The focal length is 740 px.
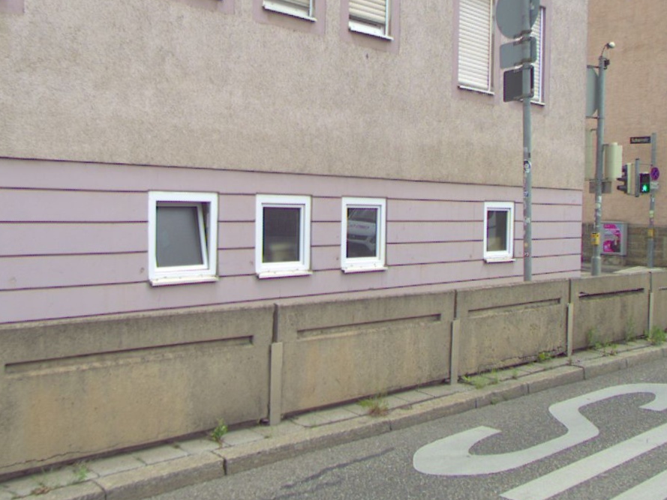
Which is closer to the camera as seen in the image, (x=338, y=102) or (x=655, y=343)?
(x=338, y=102)

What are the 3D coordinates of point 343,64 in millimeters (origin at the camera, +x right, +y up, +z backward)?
(91, 1924, -8011)

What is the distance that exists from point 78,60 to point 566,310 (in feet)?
17.8

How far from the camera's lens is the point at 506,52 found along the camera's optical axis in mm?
8040

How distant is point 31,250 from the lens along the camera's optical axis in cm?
555

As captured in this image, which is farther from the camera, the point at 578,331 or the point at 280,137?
the point at 578,331

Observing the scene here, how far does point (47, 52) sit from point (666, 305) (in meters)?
8.17

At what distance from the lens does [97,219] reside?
596 cm

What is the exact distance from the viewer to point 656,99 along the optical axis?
23.3 meters

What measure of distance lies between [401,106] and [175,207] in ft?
10.7

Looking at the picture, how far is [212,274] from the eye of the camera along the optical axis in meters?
6.88

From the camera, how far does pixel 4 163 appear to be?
17.6 ft

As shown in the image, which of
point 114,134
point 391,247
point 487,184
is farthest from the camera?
point 487,184

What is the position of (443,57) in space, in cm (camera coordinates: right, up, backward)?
(133, 230, -934)

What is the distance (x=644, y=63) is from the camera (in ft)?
77.2

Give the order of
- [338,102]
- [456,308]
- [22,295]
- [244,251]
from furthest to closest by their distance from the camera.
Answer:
[338,102], [244,251], [456,308], [22,295]

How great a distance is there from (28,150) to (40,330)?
136 centimetres

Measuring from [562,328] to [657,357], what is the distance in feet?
5.13

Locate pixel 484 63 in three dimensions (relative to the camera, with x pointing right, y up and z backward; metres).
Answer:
(1.97, 2.39, -10.11)

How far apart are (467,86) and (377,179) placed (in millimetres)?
2096

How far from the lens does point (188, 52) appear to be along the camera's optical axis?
6530 millimetres

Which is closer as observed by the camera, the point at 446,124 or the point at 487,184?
the point at 446,124

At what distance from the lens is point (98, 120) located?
5914mm
